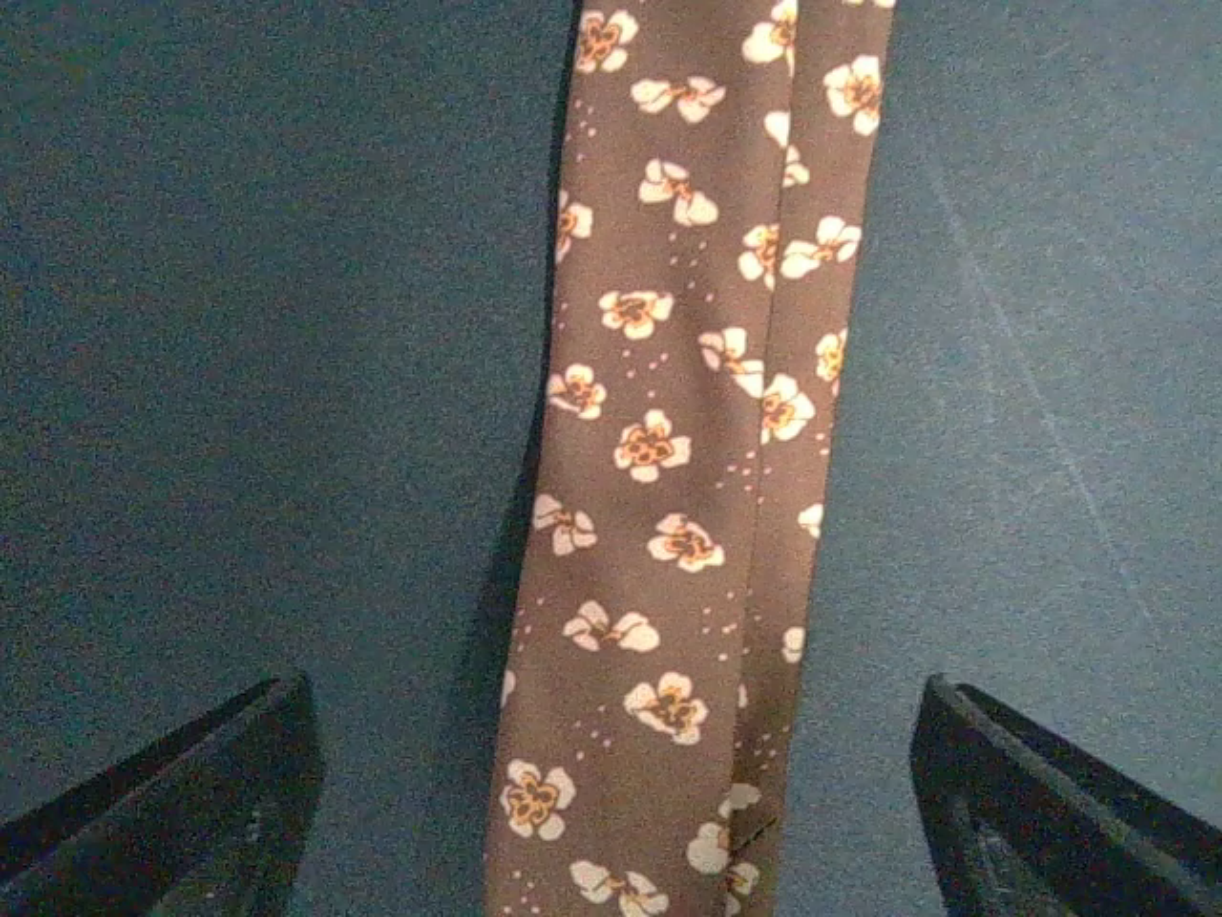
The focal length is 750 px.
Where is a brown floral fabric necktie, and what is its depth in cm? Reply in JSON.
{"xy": [722, 123], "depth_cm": 10.8}
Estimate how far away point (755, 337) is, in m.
0.11
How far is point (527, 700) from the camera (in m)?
0.10
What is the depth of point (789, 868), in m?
0.12
